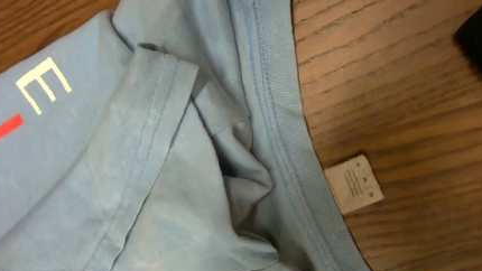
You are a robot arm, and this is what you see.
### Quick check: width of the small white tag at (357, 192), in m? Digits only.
0.023

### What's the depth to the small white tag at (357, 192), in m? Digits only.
0.196

